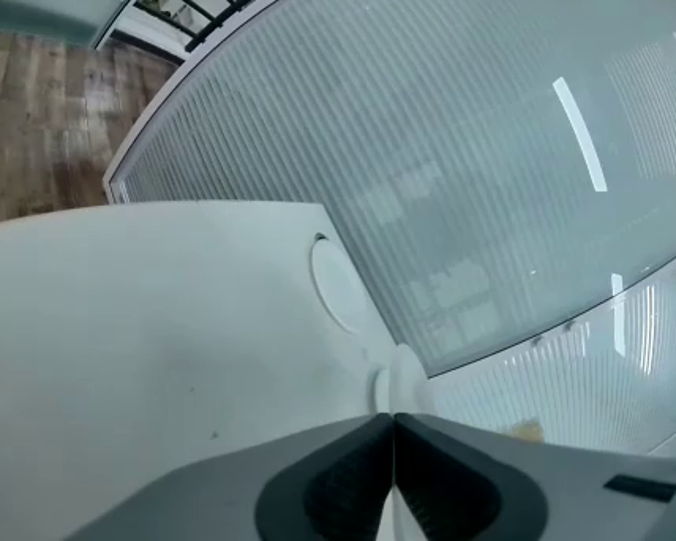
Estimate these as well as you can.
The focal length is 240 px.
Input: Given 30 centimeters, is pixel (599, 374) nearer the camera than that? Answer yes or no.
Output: no
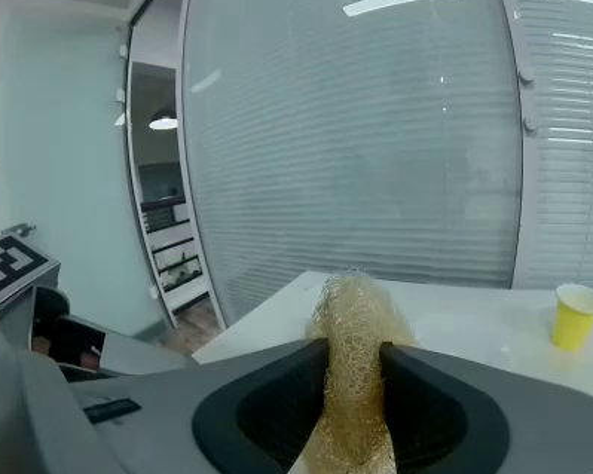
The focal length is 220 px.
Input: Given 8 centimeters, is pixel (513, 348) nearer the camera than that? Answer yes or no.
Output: no
